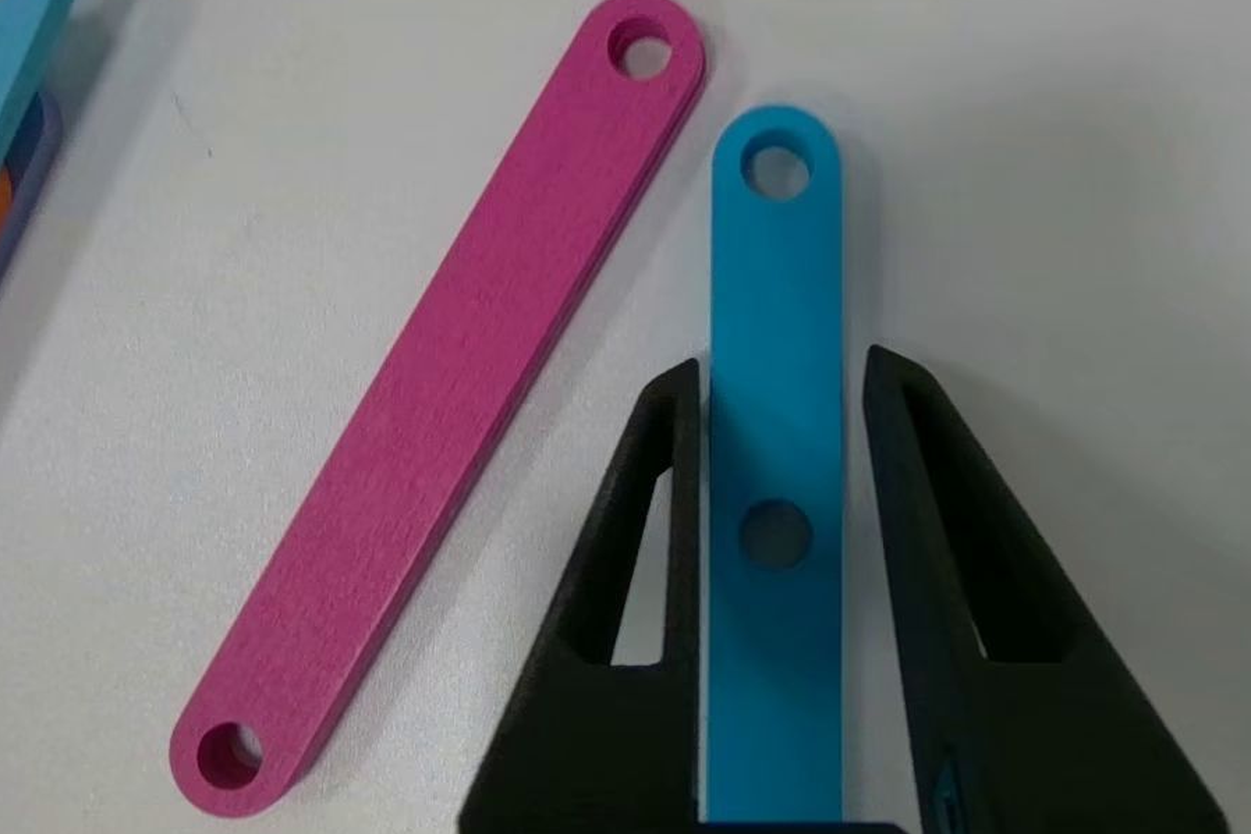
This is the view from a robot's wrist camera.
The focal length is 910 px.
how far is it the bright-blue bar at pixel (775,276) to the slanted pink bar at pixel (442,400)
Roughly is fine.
approximately 5 cm
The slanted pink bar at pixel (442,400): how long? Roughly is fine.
approximately 13 cm
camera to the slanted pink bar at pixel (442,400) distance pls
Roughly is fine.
approximately 12 cm
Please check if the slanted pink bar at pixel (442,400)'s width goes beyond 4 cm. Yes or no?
no
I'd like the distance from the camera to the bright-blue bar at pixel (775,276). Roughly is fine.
approximately 12 cm
